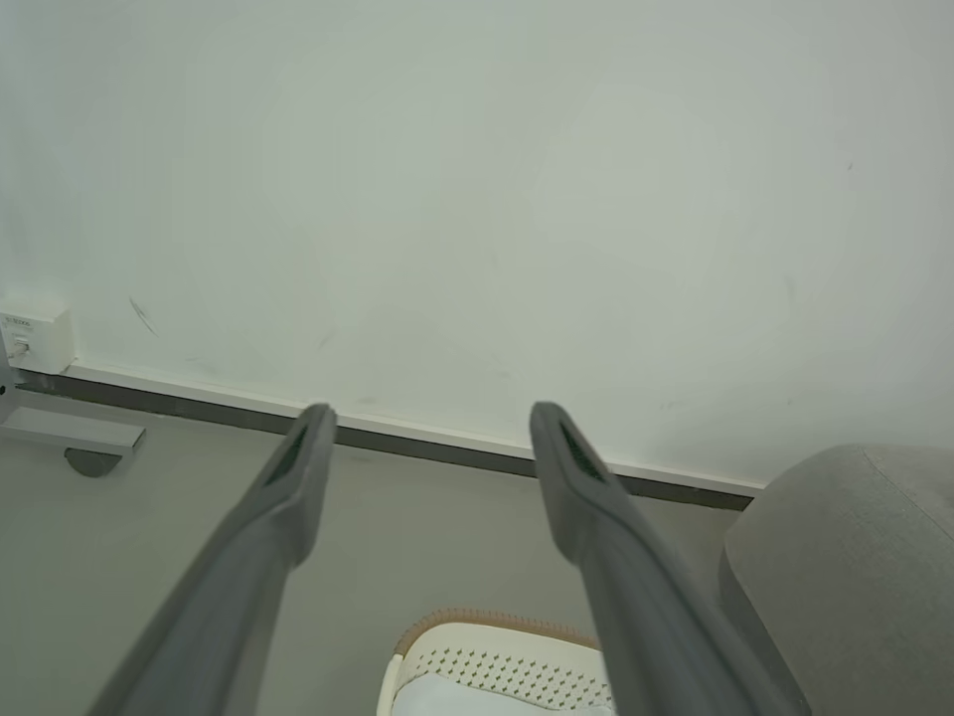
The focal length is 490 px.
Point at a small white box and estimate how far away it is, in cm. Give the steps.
Location: (34, 337)
Edge pixels: (33, 299), (40, 372)
Apparent size = √((40 − 33)² + (372 − 299)²) = 73 px
Physical size ≈ 10.5 cm
Distance = focal length × physical size / apparent size = 490 × 10.5 / 73 = 70.5 cm
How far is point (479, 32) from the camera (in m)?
0.517
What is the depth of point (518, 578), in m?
0.693
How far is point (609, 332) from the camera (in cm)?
72.1
